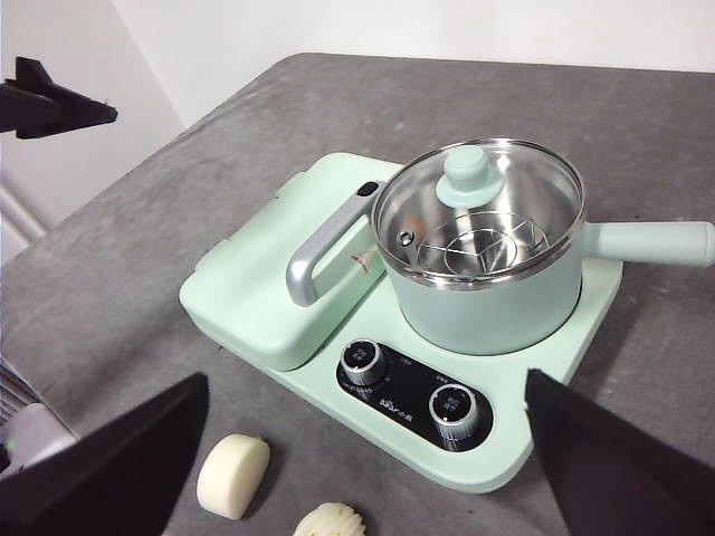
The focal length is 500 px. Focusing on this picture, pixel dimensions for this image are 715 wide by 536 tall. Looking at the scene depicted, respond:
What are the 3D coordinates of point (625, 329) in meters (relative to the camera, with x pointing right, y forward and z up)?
(0.220, 0.431, -0.054)

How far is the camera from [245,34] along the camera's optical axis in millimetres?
1155

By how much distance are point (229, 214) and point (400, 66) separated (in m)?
0.421

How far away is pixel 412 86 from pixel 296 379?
0.585 m

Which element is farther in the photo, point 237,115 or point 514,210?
point 237,115

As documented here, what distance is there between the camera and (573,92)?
2.276 feet

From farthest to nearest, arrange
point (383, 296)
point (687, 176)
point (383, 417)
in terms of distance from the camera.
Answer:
point (687, 176) > point (383, 296) > point (383, 417)

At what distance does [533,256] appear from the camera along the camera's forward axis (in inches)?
12.93

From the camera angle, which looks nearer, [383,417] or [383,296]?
[383,417]

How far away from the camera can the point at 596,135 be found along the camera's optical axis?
0.618 m

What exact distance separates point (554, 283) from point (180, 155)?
739mm

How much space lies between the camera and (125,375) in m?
0.556

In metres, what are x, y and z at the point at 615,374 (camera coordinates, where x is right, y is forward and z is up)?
(0.200, 0.407, -0.087)

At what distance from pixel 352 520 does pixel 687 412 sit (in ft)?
0.846

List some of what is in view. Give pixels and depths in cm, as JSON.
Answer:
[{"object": "steamer", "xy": [482, 313], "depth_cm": 35.1}]

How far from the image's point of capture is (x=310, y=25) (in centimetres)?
101.6

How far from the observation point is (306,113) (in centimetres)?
87.2

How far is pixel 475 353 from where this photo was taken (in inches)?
15.30
